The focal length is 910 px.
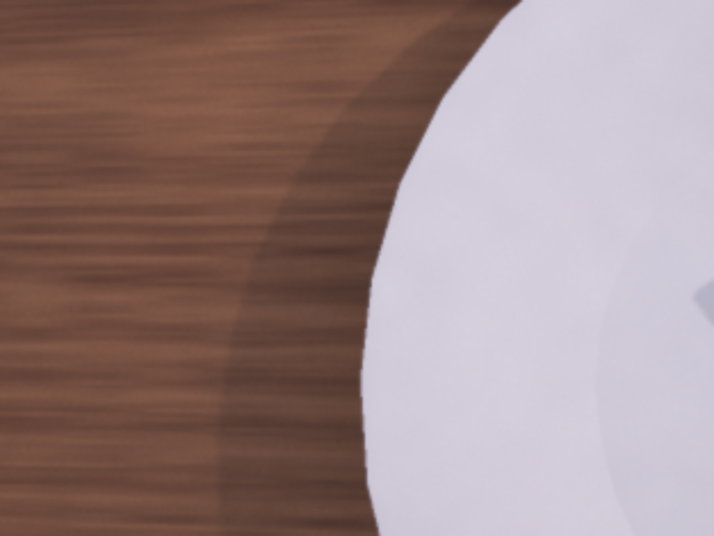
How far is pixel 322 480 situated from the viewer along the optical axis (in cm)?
18.1

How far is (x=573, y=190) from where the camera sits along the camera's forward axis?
17.7cm

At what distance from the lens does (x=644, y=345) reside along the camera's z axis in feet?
0.59

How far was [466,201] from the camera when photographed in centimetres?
17.0

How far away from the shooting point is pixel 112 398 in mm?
182

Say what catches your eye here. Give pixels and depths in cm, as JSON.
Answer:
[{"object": "plate", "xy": [667, 325], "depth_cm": 18.0}]

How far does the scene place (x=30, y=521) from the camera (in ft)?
0.59
